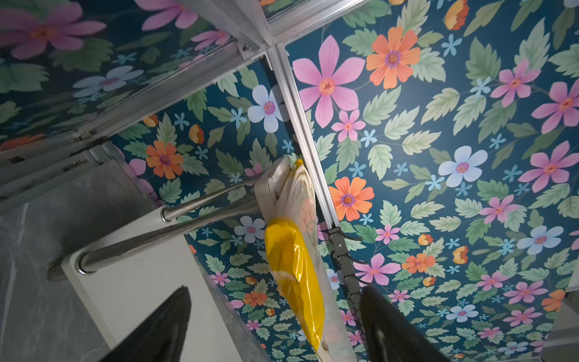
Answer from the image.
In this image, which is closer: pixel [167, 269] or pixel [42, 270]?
pixel [42, 270]
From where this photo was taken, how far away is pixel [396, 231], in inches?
20.4
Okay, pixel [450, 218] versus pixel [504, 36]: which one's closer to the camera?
pixel [504, 36]
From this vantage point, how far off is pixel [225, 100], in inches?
16.1
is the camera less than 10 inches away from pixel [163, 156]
no
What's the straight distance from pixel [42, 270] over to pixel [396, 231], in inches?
26.6
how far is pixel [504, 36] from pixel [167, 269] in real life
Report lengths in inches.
27.9
